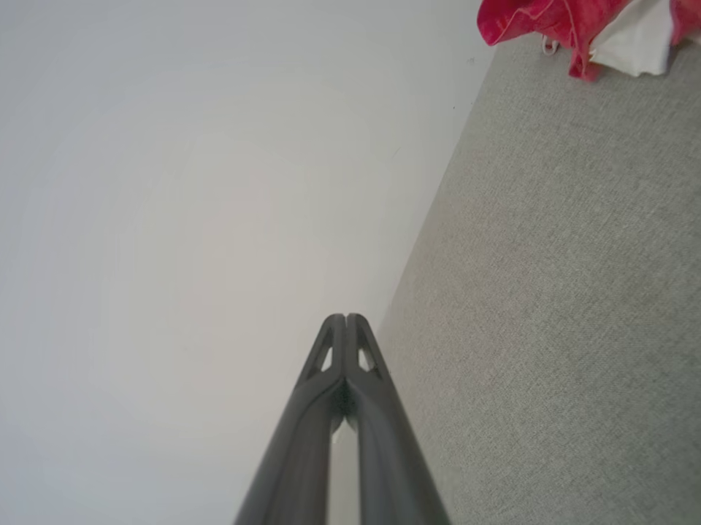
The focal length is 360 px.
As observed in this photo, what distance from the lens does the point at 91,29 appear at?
0.42m

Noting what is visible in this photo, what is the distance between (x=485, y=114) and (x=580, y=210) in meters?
0.17

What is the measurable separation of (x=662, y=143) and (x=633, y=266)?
53 millimetres

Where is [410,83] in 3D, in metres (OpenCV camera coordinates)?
(0.089, -0.267, 0.532)

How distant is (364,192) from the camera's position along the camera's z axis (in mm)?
594

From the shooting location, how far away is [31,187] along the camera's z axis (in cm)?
49.7

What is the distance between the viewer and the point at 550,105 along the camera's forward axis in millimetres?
227

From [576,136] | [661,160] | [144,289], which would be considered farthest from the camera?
[144,289]

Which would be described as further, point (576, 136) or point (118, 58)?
point (118, 58)

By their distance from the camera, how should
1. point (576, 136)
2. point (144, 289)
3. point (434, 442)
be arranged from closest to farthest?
point (576, 136) → point (434, 442) → point (144, 289)

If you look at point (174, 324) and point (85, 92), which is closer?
point (85, 92)

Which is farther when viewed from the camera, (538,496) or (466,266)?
(466,266)

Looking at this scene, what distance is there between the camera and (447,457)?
10.30 inches

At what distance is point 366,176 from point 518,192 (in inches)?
14.43

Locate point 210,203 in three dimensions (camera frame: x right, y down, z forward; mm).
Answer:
(-211, -89, 537)

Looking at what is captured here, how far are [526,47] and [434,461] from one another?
12.85 inches

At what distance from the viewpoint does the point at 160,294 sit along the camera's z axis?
0.60 meters

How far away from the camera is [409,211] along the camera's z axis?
630mm

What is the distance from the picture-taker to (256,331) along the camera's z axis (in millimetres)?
650

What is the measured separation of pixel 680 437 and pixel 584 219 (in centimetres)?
10.3

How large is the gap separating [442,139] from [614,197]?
17.47 inches

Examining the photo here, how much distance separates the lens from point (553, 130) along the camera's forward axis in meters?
0.22

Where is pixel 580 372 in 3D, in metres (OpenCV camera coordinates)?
(0.107, 0.052, 0.168)
